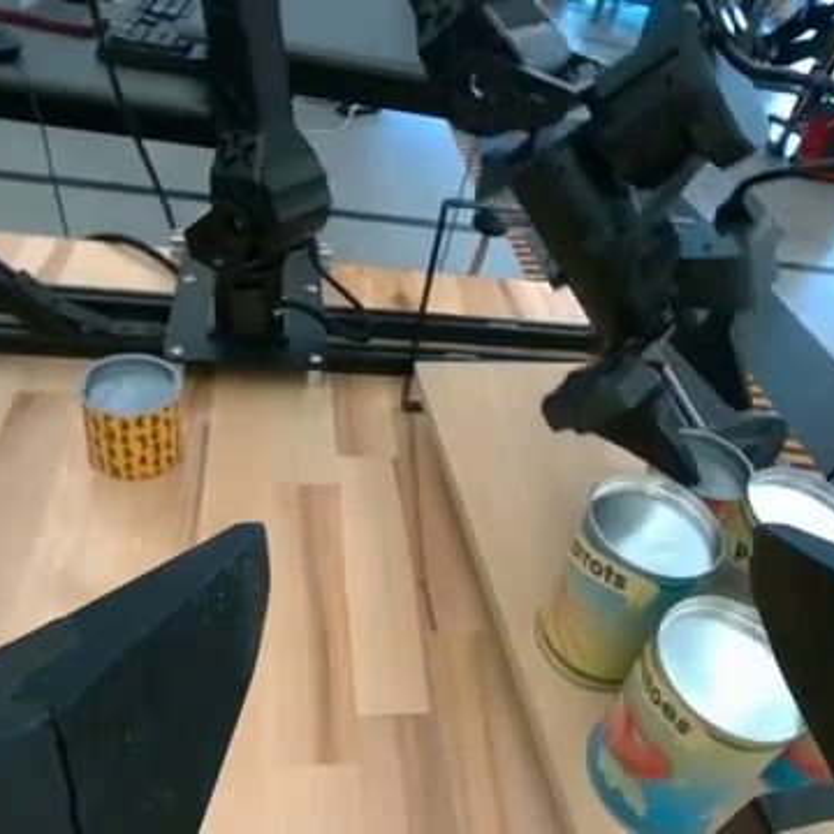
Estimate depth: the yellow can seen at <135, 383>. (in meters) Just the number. 0.508
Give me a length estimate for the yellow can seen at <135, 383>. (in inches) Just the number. 3.4
